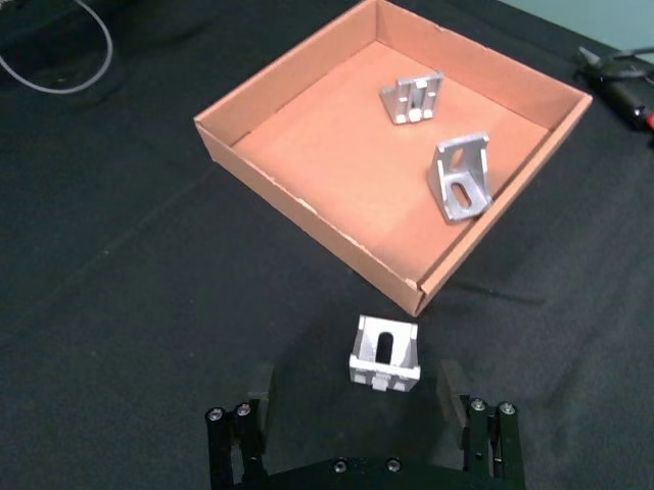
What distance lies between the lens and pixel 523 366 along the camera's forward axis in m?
0.237

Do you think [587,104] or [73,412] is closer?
[73,412]

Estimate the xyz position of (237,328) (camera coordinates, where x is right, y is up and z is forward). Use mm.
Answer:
(-56, -52, 254)

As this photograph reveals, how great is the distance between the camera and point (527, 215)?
0.286 meters

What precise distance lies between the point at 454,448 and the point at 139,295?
21.5 centimetres

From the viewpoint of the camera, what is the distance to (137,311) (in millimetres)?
262

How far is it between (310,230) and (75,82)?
0.938 ft

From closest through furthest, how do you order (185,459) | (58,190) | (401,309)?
(185,459), (401,309), (58,190)

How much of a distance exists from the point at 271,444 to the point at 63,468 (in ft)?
0.377

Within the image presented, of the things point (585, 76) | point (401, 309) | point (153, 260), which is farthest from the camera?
point (585, 76)

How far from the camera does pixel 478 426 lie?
13.0 cm

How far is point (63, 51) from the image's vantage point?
1.299 ft

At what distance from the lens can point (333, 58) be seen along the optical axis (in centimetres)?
35.7

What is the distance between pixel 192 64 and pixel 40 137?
0.147 metres

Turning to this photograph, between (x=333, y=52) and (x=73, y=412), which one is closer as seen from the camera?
(x=73, y=412)

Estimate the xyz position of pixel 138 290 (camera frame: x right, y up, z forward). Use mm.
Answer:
(-126, -30, 269)

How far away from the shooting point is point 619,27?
1.208 feet

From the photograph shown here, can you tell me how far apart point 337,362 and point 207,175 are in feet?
0.577

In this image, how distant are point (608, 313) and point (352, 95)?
25.2 centimetres

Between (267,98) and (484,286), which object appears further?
(267,98)

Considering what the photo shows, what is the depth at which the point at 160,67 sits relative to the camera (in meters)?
0.379

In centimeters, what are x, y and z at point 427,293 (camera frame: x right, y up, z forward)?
(5.4, -2.6, 21.6)

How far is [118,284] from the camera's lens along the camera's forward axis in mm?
272
